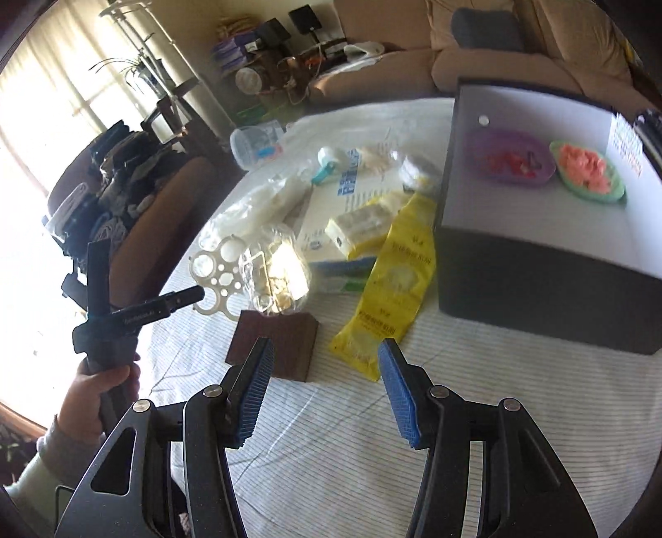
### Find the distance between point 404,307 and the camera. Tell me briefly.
About 23.7 cm from the camera.

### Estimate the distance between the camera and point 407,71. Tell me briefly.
The camera is 73.3 cm from point 407,71.

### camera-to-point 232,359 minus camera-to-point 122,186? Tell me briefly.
Roughly -51.6 cm.

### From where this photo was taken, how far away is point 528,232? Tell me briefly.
21.6 cm or so.

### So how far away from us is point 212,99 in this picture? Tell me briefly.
Point 212,99 sits about 102.3 cm away.

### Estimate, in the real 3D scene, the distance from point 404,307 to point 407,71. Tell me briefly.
Approximately 100.6 cm.

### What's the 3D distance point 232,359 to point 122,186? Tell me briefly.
Somewhere around 105.3 cm.

